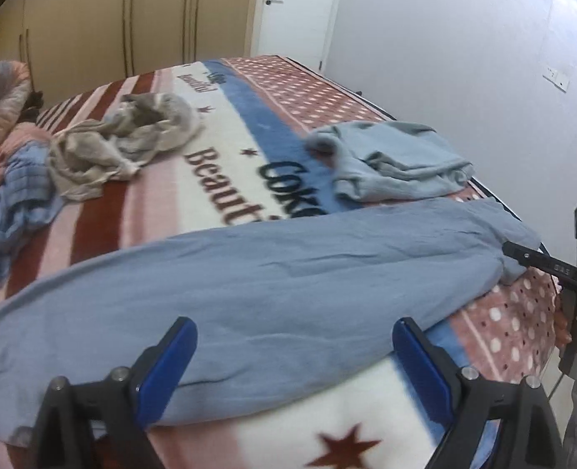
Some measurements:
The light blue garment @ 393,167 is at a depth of 316 mm.
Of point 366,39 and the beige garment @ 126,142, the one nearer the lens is the beige garment @ 126,142.
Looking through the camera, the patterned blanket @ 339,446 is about 136 mm away.
